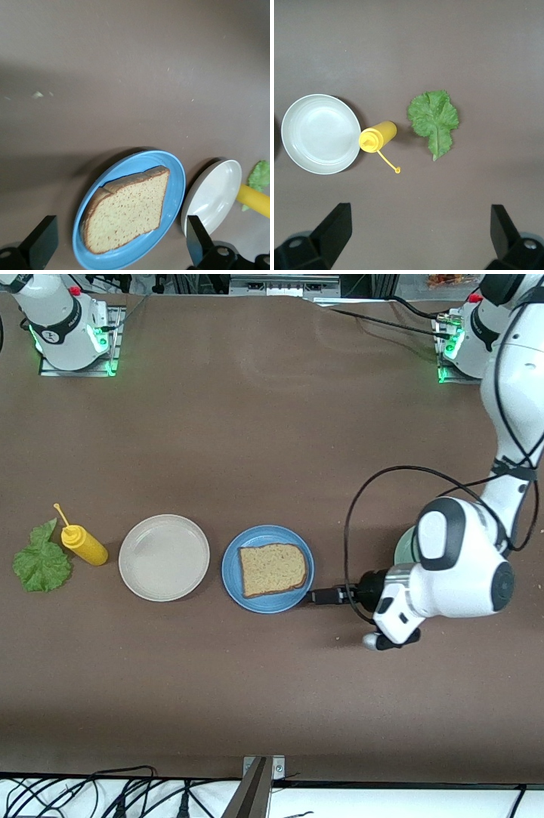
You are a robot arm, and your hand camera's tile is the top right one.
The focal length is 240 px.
<question>How far must the arm move sideways so the gripper is aligned with the green lettuce leaf at pixel (x=434, y=120)? Answer in cm. Tell me briefly.</question>
<answer>Close to 0.3 cm right.</answer>
<question>In the gripper's frame, where vertically is the green lettuce leaf at pixel (x=434, y=120) compared with the gripper's line of pointing? Answer in cm. Tell me briefly.</question>
<answer>2.0 cm up in the tool frame.</answer>
<question>The yellow squeeze bottle at pixel (x=377, y=138) is to the right of the end effector, true?</question>
<answer>nope</answer>
<question>How far back from the lens is the green lettuce leaf at pixel (x=434, y=120)? Answer in cm. Tell me briefly.</question>
<answer>Roughly 56.8 cm.</answer>
<question>Along the direction of approach, how far does the yellow squeeze bottle at pixel (x=377, y=138) lie ahead of the tips? Answer in cm. Tell me briefly.</question>
<answer>Around 28.6 cm forward.</answer>
